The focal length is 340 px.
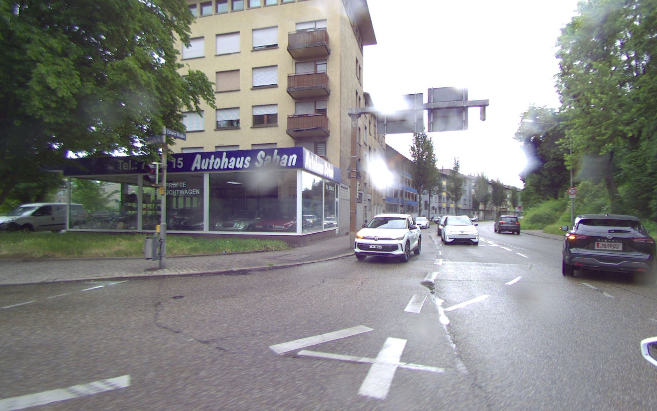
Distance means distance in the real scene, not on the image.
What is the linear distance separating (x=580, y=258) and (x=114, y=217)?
21.1 metres

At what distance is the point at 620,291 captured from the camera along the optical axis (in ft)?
23.9

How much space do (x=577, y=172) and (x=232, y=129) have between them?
187ft

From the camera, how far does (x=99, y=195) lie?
109 ft

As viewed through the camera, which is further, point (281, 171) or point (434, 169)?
point (434, 169)

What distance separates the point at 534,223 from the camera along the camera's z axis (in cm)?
3870

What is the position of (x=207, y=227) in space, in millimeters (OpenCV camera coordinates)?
(-6119, 929, 16677)

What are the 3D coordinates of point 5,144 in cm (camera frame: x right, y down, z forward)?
(-1173, -221, 1214)

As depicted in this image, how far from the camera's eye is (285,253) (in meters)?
12.1

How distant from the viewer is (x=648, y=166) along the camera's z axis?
23178mm

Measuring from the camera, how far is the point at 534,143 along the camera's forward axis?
50996 mm

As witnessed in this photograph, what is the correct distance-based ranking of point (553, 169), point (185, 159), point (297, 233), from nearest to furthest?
1. point (297, 233)
2. point (185, 159)
3. point (553, 169)

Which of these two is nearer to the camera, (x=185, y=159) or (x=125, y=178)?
(x=185, y=159)

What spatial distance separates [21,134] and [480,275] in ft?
52.7

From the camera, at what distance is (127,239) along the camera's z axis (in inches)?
438

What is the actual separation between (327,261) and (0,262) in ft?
27.7

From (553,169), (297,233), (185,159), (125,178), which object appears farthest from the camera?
(553,169)

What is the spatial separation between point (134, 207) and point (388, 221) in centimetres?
1376

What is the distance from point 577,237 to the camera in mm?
7988

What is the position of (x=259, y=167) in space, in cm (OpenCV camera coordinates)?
(-355, -191, 1663)

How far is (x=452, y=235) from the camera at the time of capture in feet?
60.4

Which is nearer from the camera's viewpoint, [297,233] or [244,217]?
[297,233]

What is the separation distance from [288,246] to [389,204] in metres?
44.0
